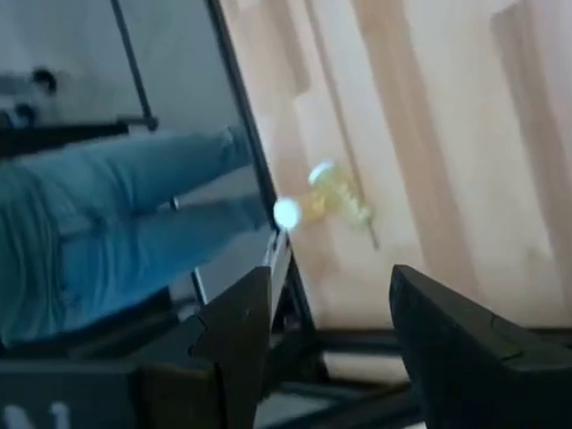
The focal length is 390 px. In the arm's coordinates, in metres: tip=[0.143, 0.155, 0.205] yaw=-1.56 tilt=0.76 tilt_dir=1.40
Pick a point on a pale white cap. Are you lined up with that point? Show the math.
Pale white cap: pixel (327, 165)
Going straight down, the gripper lands at: (523, 191)
Gap right in the image ≈ -0.152 m
Gap up in the image ≈ 0.009 m
Image right, in the arm's axes = (cos(yaw), sin(yaw)) = (cos(-1.56), sin(-1.56)) = (0.011, -1.000)
Image up, in the arm's axes = (-sin(yaw), cos(yaw)) = (1.000, 0.011)
Move = gap right × image right + gap up × image up = -0.152 × (0.011, -1.000) + 0.009 × (1.000, 0.011) = (0.007, 0.152) m
New position = tip + move = (0.143, 0.155) + (0.007, 0.152) = (0.150, 0.307) m
Length of the move = √(0.007² + 0.152²) = 0.152 m
Lined up (within 0.02 m)? 0.152 ≥ 0.02, so no
